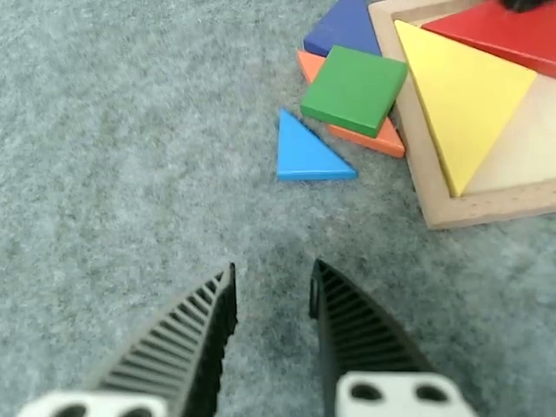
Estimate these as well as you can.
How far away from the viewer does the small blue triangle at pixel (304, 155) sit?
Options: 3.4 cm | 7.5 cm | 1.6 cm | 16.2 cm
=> 16.2 cm
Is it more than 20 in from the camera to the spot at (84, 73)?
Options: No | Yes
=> No
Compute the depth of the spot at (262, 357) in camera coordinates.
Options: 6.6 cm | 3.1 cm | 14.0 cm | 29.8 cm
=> 14.0 cm
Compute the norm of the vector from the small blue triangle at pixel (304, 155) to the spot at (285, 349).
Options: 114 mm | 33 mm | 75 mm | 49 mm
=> 75 mm
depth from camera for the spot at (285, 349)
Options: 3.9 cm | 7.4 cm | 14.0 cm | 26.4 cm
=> 14.0 cm
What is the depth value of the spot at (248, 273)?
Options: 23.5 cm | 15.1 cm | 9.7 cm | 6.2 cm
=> 15.1 cm
